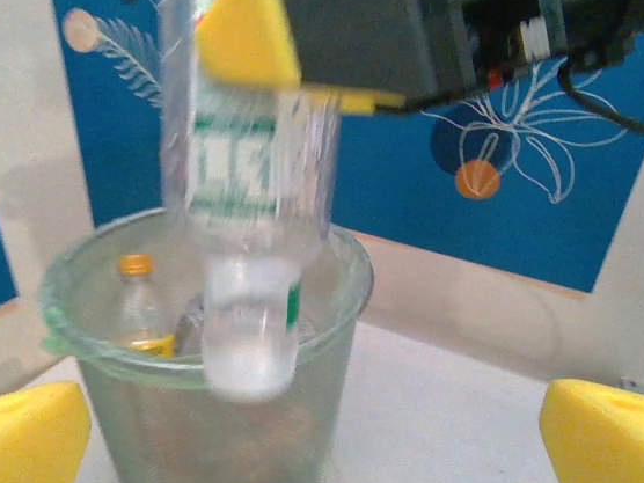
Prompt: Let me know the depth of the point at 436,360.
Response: approx. 70.1 cm

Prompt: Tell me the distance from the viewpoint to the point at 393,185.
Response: approx. 73.0 cm

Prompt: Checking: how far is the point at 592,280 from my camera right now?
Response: approx. 65.3 cm

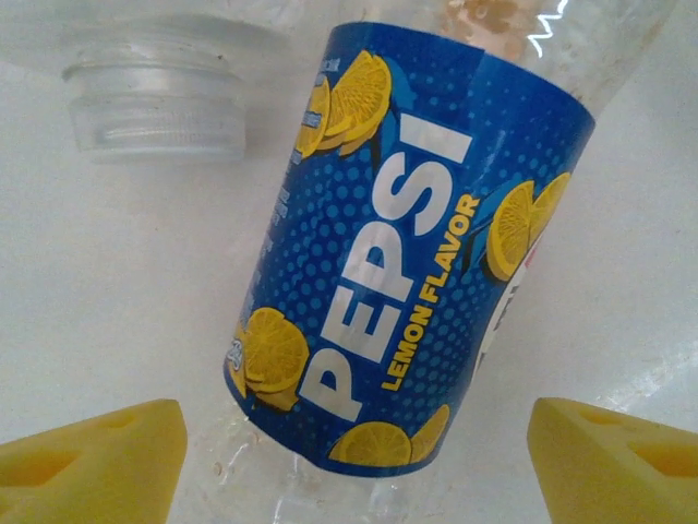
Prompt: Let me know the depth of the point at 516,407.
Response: approx. 13.4 cm

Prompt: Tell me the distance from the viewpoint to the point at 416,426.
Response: approx. 8.3 cm

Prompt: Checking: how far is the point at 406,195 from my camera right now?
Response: approx. 7.0 cm

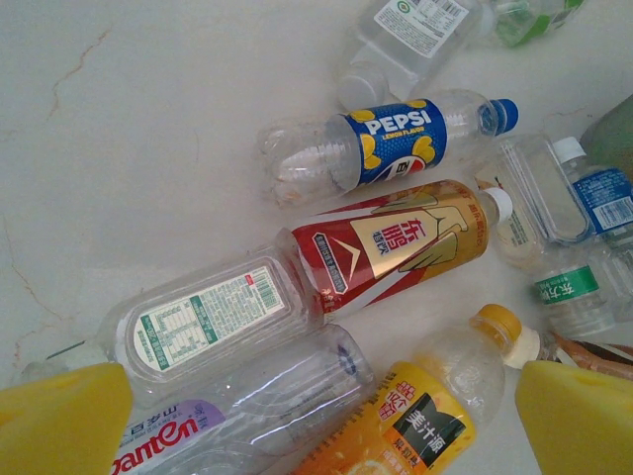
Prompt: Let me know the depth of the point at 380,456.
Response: approx. 20.6 cm

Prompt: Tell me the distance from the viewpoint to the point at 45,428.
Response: approx. 6.7 cm

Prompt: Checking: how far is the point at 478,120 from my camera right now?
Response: approx. 31.2 cm

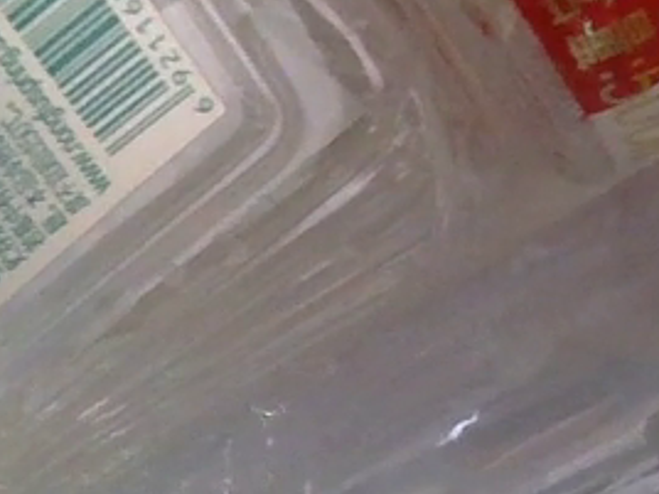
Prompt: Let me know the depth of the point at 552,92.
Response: approx. 6.9 cm

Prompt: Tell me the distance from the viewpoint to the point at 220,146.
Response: approx. 7.5 cm

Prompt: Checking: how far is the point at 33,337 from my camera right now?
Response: approx. 8.1 cm

